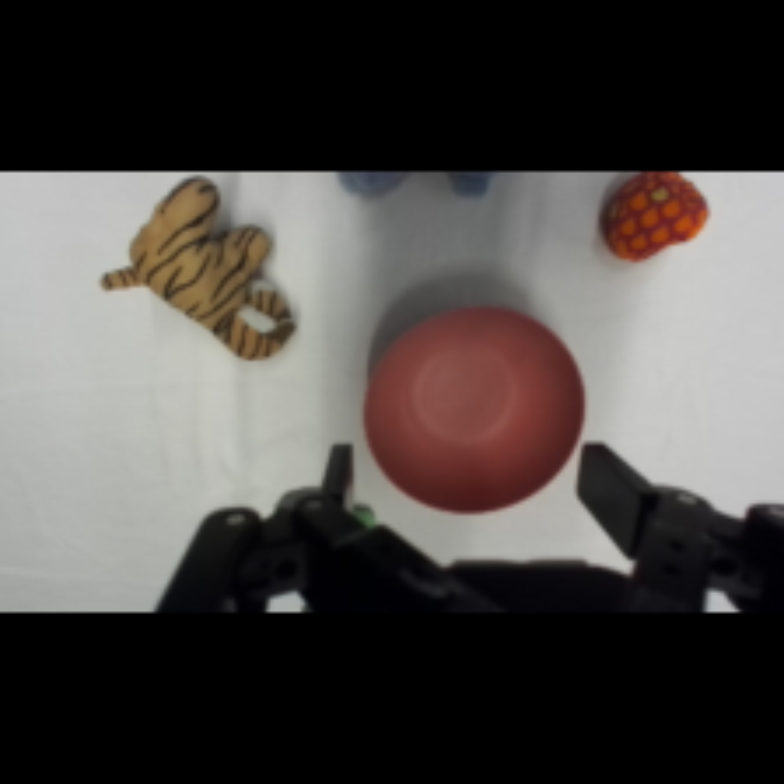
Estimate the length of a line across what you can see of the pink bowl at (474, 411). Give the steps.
Actual size ≈ 17.6 cm
Edge pixels: (399, 486), (552, 333)
Apparent size = √((552 - 399)² + (486 - 333)²) = 216 px
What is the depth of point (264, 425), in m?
0.405
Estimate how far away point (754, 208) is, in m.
0.345
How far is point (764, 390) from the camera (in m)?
0.388
